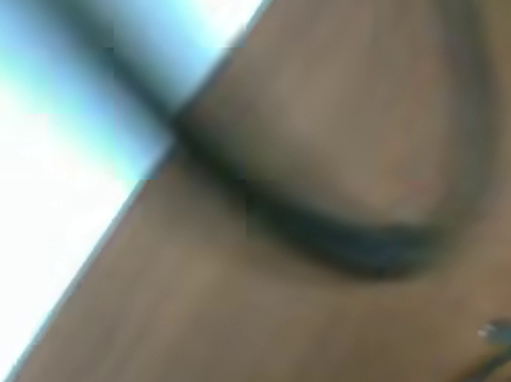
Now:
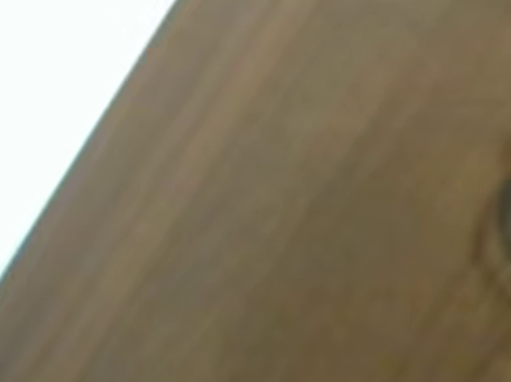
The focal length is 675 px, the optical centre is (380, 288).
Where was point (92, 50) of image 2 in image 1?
[14, 293]
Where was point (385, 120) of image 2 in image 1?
[312, 361]
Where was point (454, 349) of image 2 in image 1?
out of view
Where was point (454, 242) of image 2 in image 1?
out of view
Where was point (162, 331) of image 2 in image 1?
out of view
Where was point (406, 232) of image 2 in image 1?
out of view
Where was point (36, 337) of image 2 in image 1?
out of view
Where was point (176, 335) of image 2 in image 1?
out of view
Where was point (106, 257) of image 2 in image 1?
out of view
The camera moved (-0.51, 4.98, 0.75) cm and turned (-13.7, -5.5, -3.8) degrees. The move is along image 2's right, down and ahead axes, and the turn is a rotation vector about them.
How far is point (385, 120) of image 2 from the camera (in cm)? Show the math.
Same point in image 1: (312, 361)
Lens distortion: small
Corrected for the turn = (312, 361) rotated by (13.7, 5.5, 3.8) degrees = (378, 196)
Disparity in y = 196 - 120 = 76 px
Pixels from centre = 196 - 288 = -92 px
Depth = (focal length * move down - pixels from centre * move ahead) / disparity = (675 * 4.98 - (-92) * 0.75) / 76 = (3361.5 - (-69)) / 76 = 3430.5 / 76 = 45.1 cm
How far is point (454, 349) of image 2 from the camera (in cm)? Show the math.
Same point in image 1: out of view, so can't triangulate
Depth by eye: about 38.9 cm
